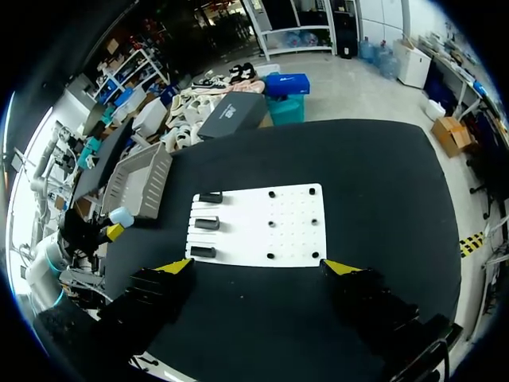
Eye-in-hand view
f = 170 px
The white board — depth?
0.322 m
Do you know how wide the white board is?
0.156 m
